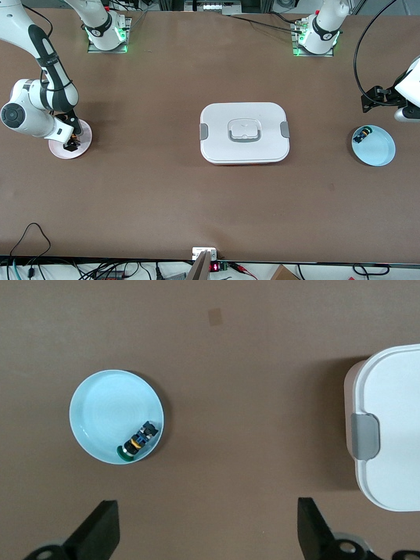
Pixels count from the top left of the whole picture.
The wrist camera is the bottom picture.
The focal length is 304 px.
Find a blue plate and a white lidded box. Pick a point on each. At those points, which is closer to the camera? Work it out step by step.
Blue plate: pixel (106, 409), depth ≈ 59.3 cm
White lidded box: pixel (414, 395), depth ≈ 40.8 cm
Depths: 40.8 < 59.3
Closer to the camera: white lidded box
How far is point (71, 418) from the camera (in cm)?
58.3
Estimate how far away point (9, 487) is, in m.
0.628
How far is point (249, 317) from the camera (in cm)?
55.7
